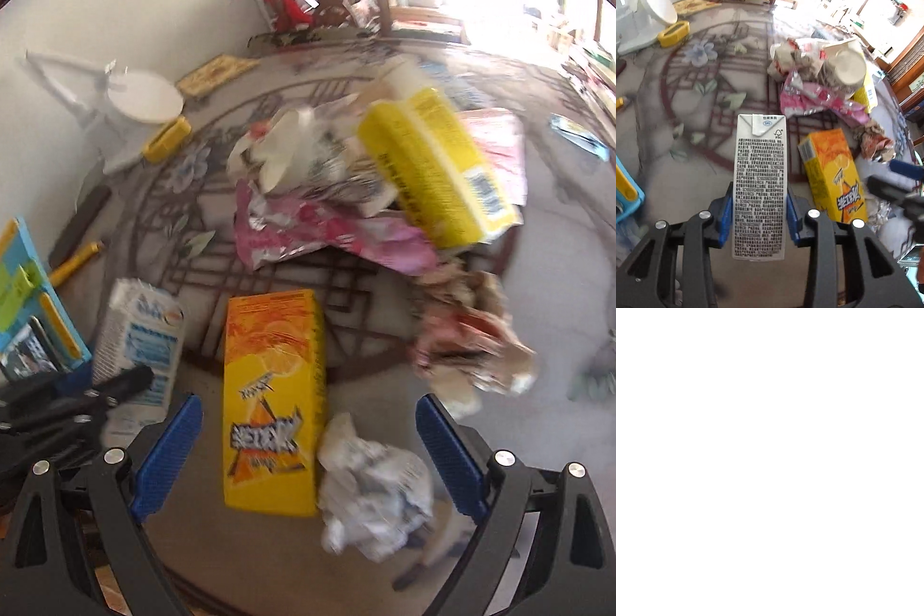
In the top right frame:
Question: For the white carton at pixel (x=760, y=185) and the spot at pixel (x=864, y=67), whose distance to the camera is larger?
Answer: The spot at pixel (x=864, y=67) lies farther out.

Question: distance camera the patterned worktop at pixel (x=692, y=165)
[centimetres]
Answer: I'd estimate 16.2cm.

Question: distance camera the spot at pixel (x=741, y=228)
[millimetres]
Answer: Approximately 93mm.

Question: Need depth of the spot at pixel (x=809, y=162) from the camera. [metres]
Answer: 0.178m.

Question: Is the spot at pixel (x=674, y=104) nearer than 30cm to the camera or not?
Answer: yes

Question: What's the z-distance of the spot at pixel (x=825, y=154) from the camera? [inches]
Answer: Roughly 6.5in.

